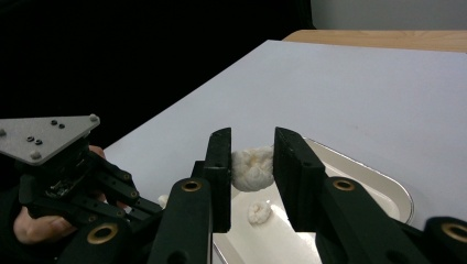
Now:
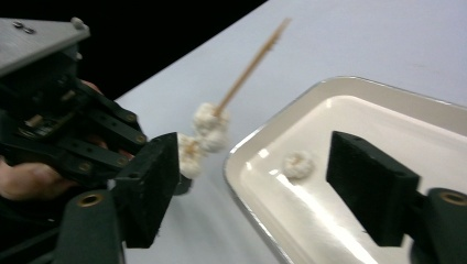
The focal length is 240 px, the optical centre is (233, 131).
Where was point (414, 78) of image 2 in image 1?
[351, 138]
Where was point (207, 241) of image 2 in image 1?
out of view
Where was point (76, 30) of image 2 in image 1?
[91, 122]
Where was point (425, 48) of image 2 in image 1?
[362, 112]
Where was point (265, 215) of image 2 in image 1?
[232, 254]
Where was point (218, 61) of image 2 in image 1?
[204, 109]
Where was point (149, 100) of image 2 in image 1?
[142, 144]
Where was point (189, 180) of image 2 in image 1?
hidden
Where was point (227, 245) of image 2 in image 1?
out of view
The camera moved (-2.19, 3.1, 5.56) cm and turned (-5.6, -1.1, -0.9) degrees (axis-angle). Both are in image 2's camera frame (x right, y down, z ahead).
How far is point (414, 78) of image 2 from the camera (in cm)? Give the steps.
Match in image 1: (351, 138)
Lens distortion: small
Corrected for the turn = (351, 138) rotated by (5.6, 1.1, 0.9) degrees = (357, 116)
Shift in x = 357 − 414 = -57 px
Pixels from centre = 357 − 233 = 124 px
Depth = (focal length × move right − pixels from centre × move ahead) ÷ shift = (240 × (-2.19) − 124 × 5.56) ÷ (-57) = (-525.6 − 689.44) ÷ (-57) = -1215.04 ÷ (-57) = 21.3 cm
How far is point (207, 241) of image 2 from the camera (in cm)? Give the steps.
Match in image 1: out of view, so can't triangulate
Depth by eye ≈ 18.4 cm
